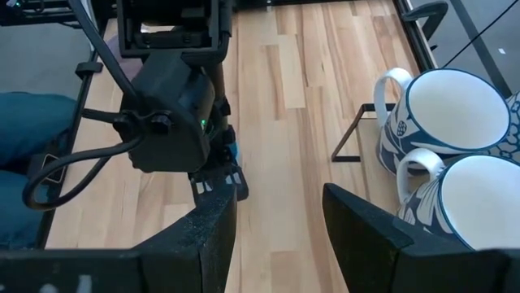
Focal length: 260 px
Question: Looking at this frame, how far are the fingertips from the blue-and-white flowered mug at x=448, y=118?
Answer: ~0.20 m

